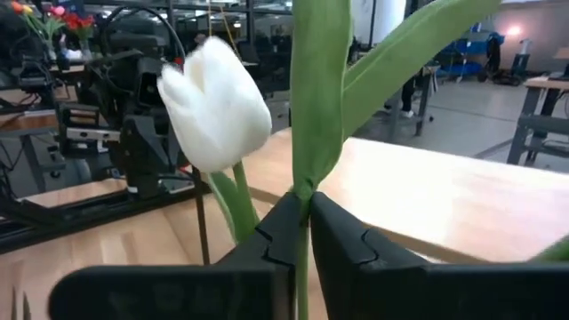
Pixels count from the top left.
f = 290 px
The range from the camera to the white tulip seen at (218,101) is 9.8 centimetres.
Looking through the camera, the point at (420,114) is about 346.2 centimetres away.
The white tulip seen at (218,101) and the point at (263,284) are 7.5 centimetres apart.
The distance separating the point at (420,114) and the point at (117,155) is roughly 367.2 centimetres.
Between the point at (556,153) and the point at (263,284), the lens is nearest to the point at (263,284).
